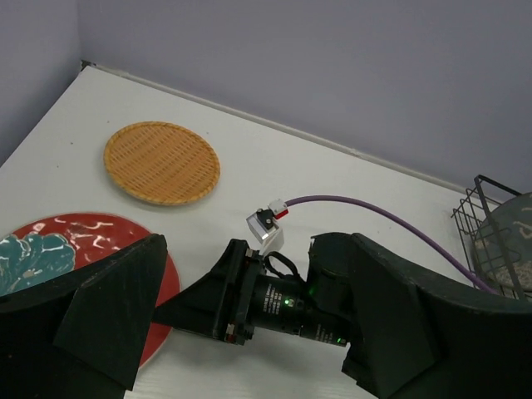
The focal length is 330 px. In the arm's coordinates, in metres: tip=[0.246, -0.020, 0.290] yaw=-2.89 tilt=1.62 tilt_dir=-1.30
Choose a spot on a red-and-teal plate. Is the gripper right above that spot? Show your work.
Red-and-teal plate: pixel (91, 241)
Spot straight below the gripper: (172, 384)
Offset right in the image ≈ -0.127 m
Offset up in the image ≈ 0.143 m
Image right, in the arm's axes = (cos(yaw), sin(yaw)) = (cos(-2.89), sin(-2.89)) = (-0.969, -0.249)
Image up, in the arm's axes = (-sin(yaw), cos(yaw)) = (0.249, -0.969)
Move = offset right × image right + offset up × image up = -0.127 × (-0.969, -0.249) + 0.143 × (0.249, -0.969) = (0.159, -0.107) m
New position = tip + move = (0.246, -0.020) + (0.159, -0.107) = (0.405, -0.127) m
Length of the move = √(0.159² + (-0.107)²) = 0.192 m
Lined up (within 0.02 m)? 0.192 ≥ 0.02, so no
